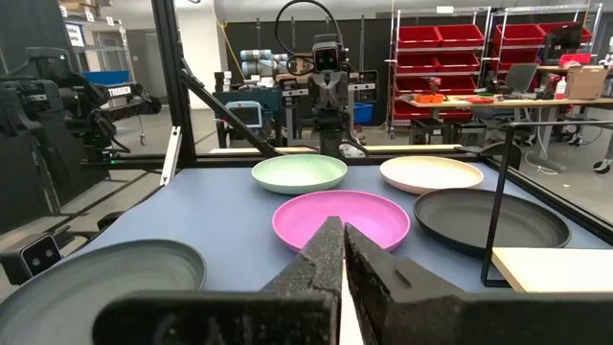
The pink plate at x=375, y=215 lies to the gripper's right.
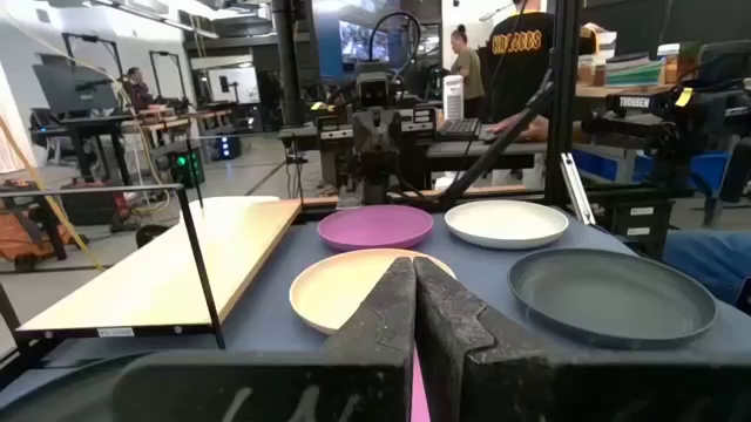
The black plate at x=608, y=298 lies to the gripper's right.
